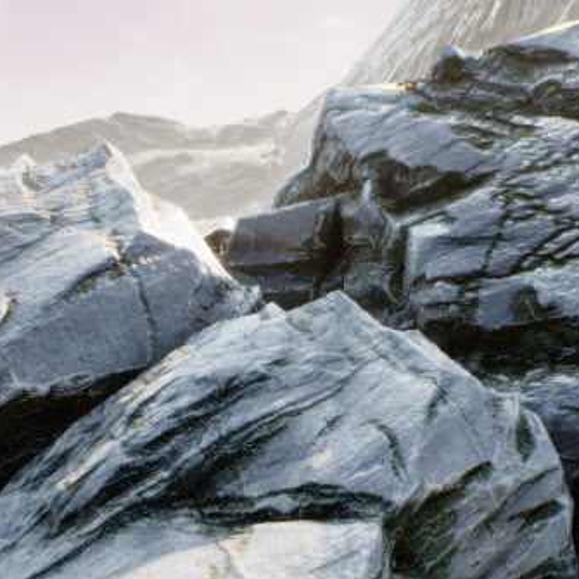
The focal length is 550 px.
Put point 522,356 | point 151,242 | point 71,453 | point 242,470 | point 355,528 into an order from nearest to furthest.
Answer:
point 355,528
point 242,470
point 71,453
point 522,356
point 151,242

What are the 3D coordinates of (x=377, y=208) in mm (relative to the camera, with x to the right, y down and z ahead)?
(1686, -1522, 11421)

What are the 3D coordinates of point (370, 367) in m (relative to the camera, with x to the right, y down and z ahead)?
(0.95, 0.97, 6.66)

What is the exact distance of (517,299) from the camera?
8.19m

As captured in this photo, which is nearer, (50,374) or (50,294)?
(50,374)

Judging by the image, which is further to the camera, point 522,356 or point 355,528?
point 522,356

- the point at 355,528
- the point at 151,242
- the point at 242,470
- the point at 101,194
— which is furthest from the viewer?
the point at 101,194

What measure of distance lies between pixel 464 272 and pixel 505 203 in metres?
1.69

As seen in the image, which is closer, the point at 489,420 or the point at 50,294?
the point at 489,420

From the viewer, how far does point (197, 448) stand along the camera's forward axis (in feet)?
20.0

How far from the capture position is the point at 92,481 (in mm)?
6183

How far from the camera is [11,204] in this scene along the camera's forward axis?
12801mm

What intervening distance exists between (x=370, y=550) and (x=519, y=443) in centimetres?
246

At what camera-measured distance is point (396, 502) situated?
472 cm

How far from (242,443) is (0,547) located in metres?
3.39

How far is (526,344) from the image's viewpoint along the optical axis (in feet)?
26.3

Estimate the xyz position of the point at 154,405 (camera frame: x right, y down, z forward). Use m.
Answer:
(-1.81, 1.56, 7.09)

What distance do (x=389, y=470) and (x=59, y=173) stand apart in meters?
12.5

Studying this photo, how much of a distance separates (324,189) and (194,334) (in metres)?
6.52

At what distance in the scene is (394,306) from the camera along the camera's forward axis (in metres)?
10.6

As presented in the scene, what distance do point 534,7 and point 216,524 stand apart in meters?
86.4

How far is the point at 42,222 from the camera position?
11.5 m

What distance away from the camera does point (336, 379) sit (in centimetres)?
667
